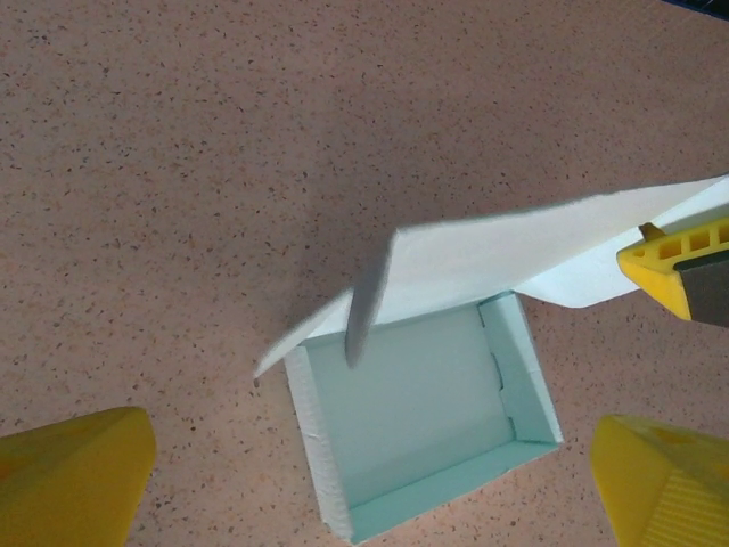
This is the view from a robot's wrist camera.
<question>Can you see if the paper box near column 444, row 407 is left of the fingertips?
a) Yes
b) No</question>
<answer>b)</answer>
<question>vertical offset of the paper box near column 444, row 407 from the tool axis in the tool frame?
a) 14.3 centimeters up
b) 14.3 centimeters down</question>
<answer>b)</answer>
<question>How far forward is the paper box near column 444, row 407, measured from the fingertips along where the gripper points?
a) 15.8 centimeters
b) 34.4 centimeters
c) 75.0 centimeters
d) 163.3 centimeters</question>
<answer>a)</answer>
